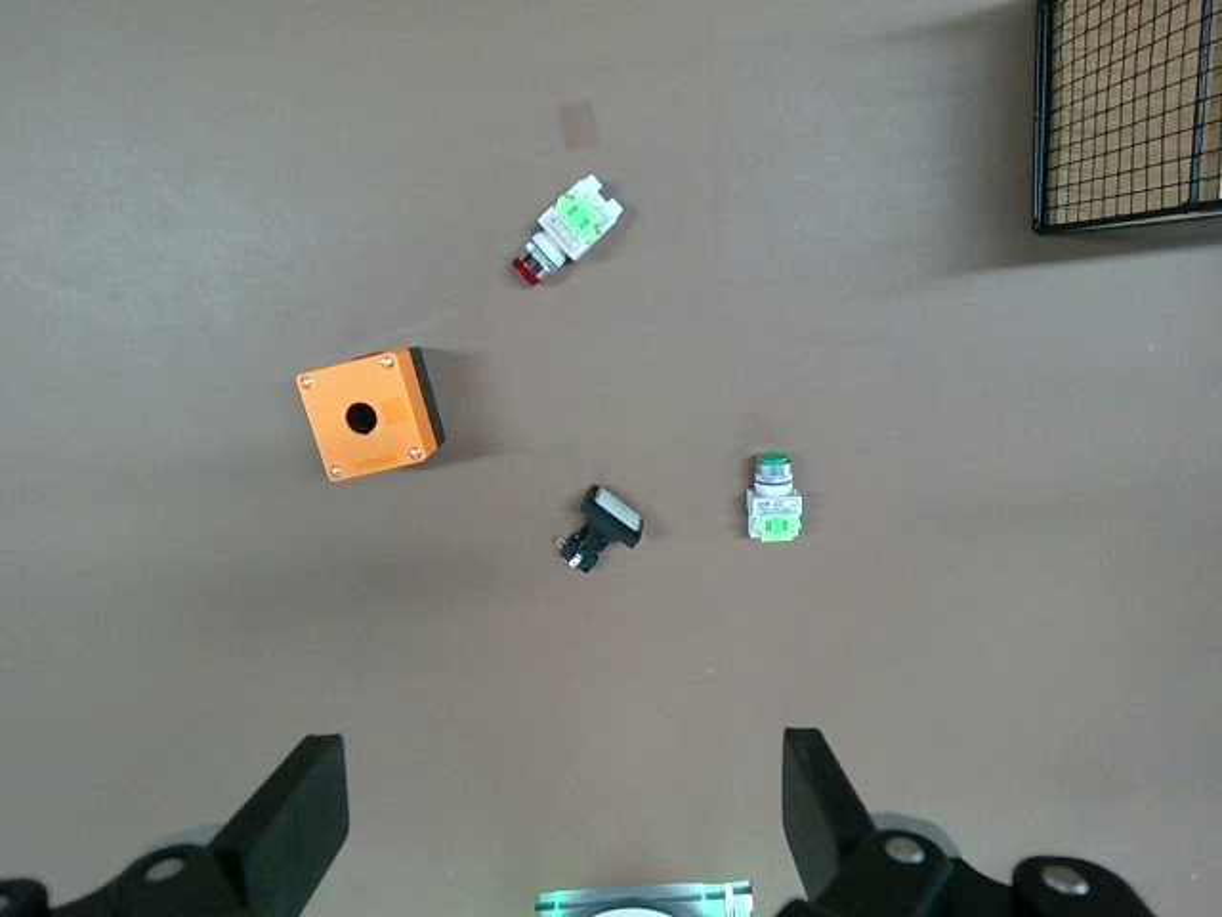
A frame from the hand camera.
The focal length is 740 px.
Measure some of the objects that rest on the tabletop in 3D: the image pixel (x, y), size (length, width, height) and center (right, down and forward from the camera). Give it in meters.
- orange box: [377, 411], [0.080, 0.077, 0.065], [-0.164, -0.036, 0.536] m

